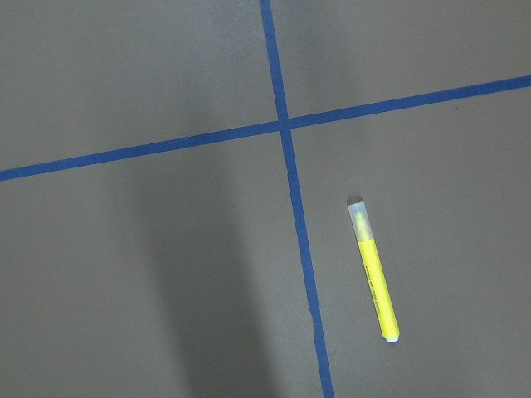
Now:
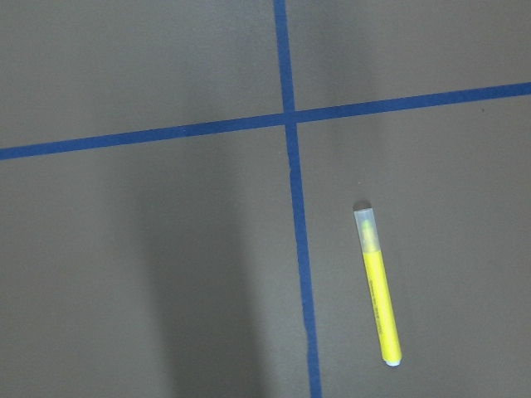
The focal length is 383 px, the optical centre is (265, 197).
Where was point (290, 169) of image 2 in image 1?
[288, 171]
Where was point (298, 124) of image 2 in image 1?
[292, 130]
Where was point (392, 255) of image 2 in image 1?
[385, 242]
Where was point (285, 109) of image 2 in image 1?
[279, 116]
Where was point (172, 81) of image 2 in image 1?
[176, 98]
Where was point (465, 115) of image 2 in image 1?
[441, 112]
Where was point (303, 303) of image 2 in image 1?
[307, 291]
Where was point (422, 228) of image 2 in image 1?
[410, 216]
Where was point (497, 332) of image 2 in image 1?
[483, 305]
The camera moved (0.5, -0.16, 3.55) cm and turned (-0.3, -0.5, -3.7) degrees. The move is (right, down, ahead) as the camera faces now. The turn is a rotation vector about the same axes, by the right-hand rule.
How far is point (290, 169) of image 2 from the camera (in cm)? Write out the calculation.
Same point in image 1: (288, 171)
Lens distortion: small
With the camera's turn undone = (288, 171) rotated by (0.3, 0.5, 3.7) degrees = (293, 171)
Parallax in x = 293 − 290 = 3 px, too small to triangulate
Depth ≈ 33.2 cm
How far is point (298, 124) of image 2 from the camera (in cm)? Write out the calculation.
Same point in image 1: (292, 130)
Lens distortion: small
With the camera's turn undone = (292, 130) rotated by (0.3, 0.5, 3.7) degrees = (300, 130)
Parallax in y = 130 − 124 = 6 px, too small to triangulate
Depth ≈ 32.9 cm
